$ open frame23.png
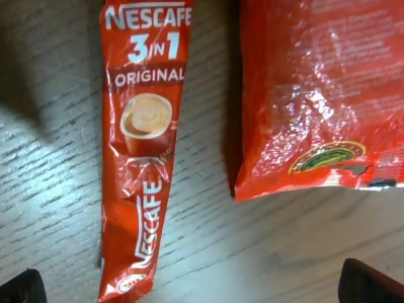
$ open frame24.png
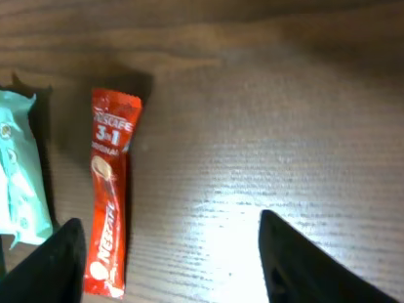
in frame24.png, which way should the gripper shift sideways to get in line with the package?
Left.
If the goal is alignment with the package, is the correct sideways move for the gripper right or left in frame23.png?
Right.
